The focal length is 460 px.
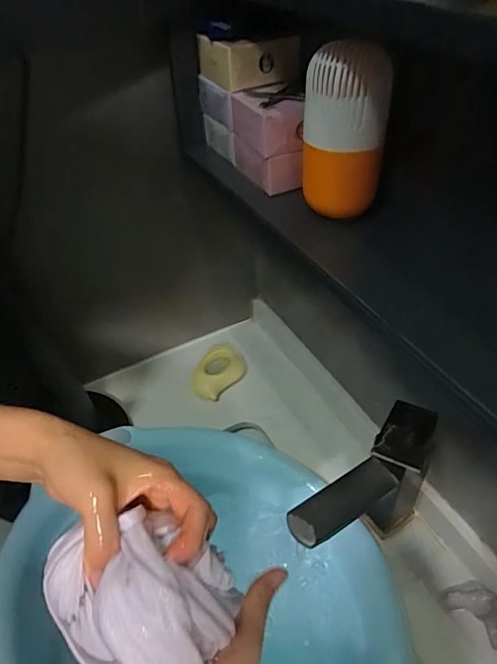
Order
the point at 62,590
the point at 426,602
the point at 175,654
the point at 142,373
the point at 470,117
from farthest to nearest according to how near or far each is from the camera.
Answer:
the point at 142,373 > the point at 426,602 > the point at 470,117 > the point at 62,590 > the point at 175,654

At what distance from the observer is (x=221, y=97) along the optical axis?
0.459 metres

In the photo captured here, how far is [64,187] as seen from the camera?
0.535 metres

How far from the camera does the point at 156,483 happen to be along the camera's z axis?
289 mm

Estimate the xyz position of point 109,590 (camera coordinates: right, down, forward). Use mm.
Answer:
(-74, 138, 244)

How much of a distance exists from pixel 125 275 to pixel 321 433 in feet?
1.221

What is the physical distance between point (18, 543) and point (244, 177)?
15.28 inches

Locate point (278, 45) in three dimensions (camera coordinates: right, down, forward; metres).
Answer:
(0.028, -0.265, 0.440)

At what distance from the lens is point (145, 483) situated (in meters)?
0.289

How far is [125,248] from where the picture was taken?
677mm

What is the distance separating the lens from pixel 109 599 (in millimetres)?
242

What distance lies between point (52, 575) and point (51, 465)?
64 mm

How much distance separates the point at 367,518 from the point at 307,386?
224mm

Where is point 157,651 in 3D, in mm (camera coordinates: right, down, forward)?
(-48, 168, 240)

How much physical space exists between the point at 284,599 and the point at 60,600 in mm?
335

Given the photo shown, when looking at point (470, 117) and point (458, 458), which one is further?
point (458, 458)

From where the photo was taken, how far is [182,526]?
278mm

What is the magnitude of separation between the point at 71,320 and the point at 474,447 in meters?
0.523

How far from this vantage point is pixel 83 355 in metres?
0.677

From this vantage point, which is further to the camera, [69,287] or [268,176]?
[69,287]

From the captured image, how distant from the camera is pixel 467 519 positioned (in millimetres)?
493

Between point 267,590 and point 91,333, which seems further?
point 91,333

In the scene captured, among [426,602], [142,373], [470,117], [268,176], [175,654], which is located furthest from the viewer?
[142,373]
